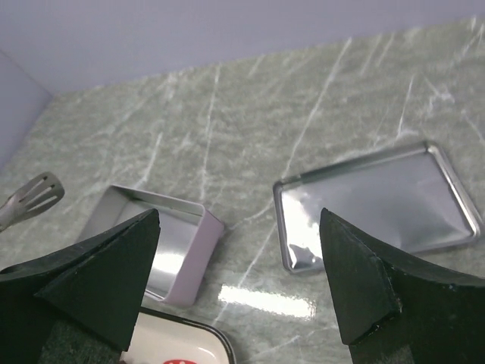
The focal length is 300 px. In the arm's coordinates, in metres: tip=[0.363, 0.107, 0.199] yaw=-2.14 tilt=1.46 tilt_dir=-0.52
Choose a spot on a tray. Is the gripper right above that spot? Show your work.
Tray: pixel (403, 195)
Where the gripper would land: (319, 294)
Error right in the image ≈ 0.102 m
Error up in the image ≈ 0.094 m
Image right, in the arm's axes = (cos(yaw), sin(yaw)) = (cos(-2.14), sin(-2.14)) = (-0.539, -0.842)
Image up, in the arm's axes = (-sin(yaw), cos(yaw)) = (0.842, -0.539)
Move = error right × image right + error up × image up = 0.102 × (-0.539, -0.842) + 0.094 × (0.842, -0.539) = (0.024, -0.137) m
Goal = tip + move = (0.363, 0.107) + (0.024, -0.137) = (0.387, -0.030) m
Length of the move = √(0.024² + (-0.137)²) = 0.139 m
Lined up (within 0.02 m)? 0.139 ≥ 0.02, so no
